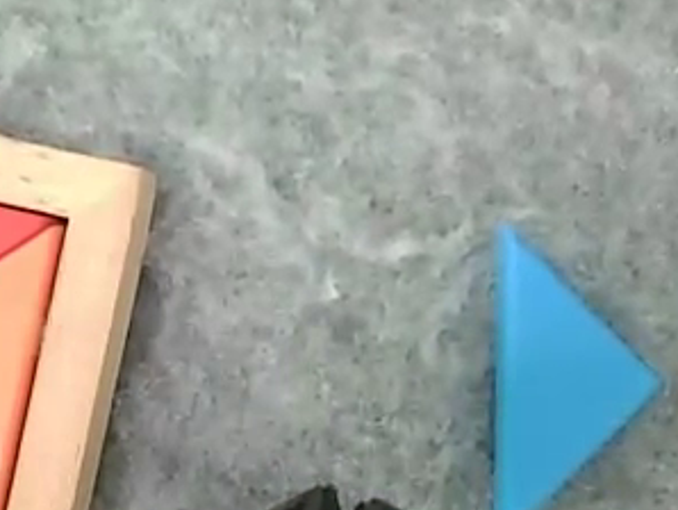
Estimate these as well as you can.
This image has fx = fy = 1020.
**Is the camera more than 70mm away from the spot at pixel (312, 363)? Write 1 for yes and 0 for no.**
1

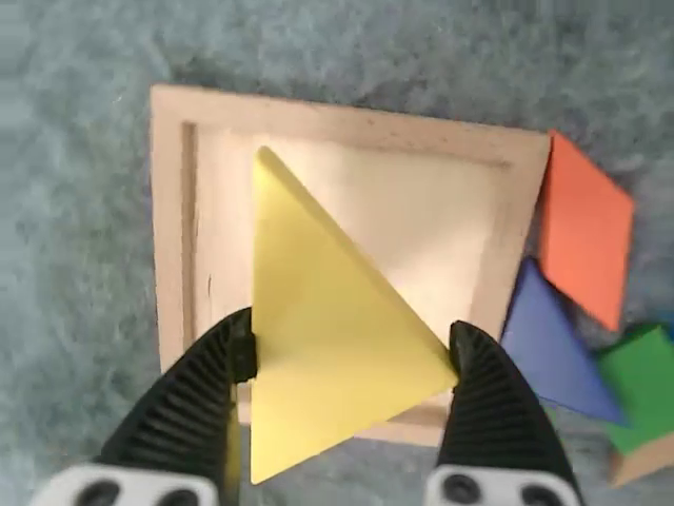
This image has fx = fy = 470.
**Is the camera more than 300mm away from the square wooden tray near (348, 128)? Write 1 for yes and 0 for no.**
0

